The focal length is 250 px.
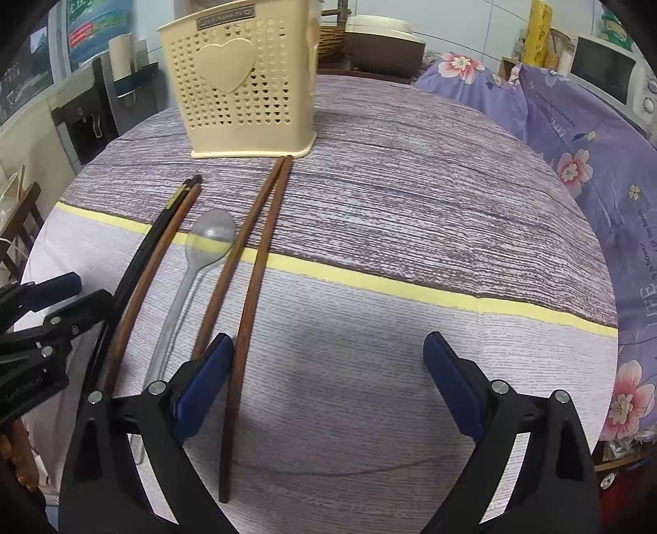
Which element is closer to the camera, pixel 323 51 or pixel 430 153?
pixel 430 153

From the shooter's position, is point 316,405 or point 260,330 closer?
point 316,405

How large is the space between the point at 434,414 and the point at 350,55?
2.626 ft

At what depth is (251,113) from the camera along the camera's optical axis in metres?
0.184

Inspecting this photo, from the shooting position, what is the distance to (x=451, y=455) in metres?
0.080

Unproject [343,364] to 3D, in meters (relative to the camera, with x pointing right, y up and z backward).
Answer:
(0.006, -0.046, -0.111)

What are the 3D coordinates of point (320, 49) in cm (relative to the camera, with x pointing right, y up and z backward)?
(-2.6, 66.1, -56.6)

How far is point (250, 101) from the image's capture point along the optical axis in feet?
0.571

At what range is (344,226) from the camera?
0.538 feet

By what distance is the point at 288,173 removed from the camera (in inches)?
7.81

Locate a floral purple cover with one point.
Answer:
[575, 143]

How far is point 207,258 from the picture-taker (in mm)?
143

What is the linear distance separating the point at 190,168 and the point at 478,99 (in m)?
0.723

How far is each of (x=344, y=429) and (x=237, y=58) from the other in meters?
0.250

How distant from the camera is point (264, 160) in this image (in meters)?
0.215

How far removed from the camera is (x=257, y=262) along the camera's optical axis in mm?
143

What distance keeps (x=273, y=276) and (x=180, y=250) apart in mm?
72

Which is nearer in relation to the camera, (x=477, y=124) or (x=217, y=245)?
(x=217, y=245)
